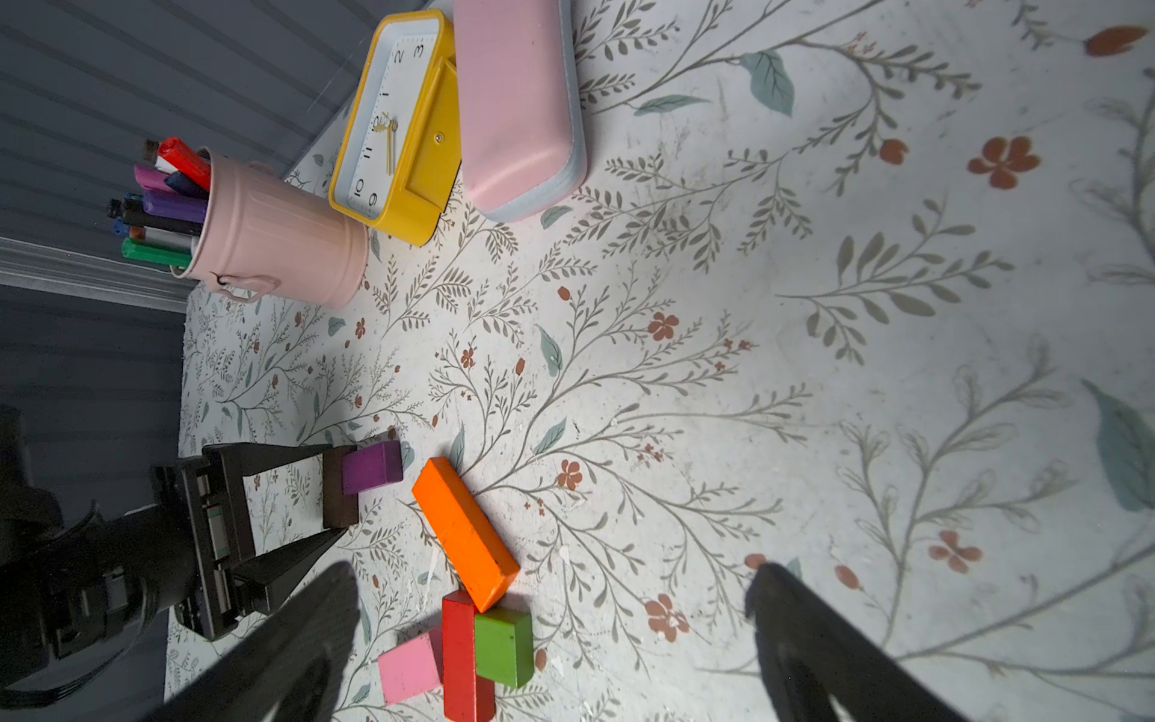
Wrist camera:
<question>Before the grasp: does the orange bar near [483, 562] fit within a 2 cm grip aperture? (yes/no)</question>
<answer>No</answer>
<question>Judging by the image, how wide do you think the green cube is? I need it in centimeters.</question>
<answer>3.3 cm</answer>
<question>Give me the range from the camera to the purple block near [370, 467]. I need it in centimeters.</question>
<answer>30.7 cm</answer>
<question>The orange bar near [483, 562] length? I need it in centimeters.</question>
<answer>9.1 cm</answer>
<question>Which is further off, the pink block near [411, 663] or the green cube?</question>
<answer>The pink block</answer>
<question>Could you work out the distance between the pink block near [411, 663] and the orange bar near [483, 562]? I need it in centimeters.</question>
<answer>9.1 cm</answer>
